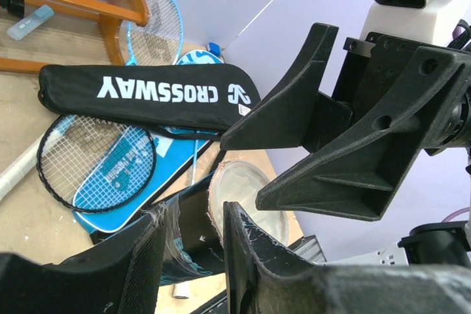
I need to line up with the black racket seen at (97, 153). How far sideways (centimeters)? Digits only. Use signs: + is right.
-21.5
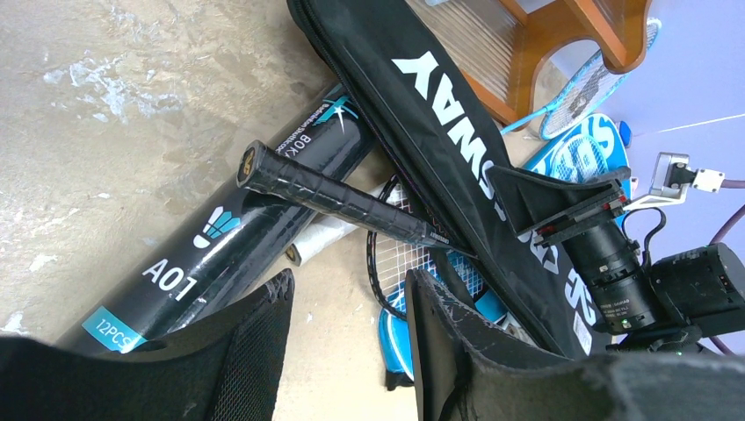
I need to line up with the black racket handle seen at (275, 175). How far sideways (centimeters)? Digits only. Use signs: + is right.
-5.1
